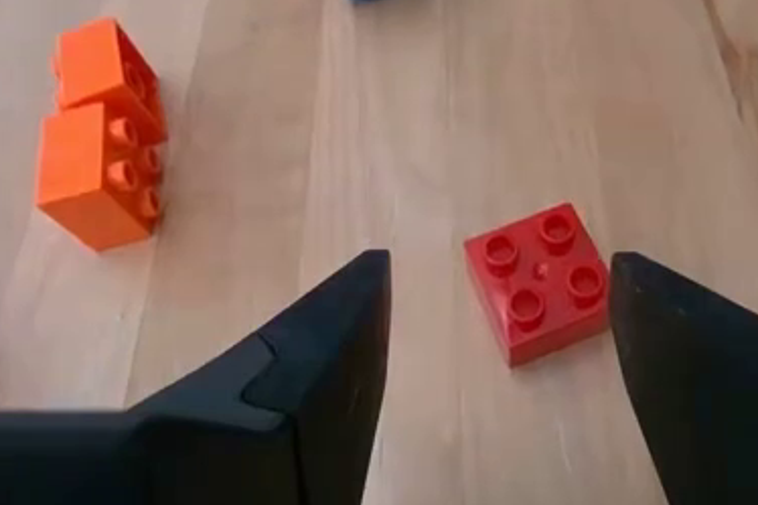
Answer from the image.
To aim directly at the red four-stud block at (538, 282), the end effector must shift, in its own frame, down.
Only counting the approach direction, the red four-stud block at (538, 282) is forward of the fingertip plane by 5.3 cm.
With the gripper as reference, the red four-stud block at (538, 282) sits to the right.
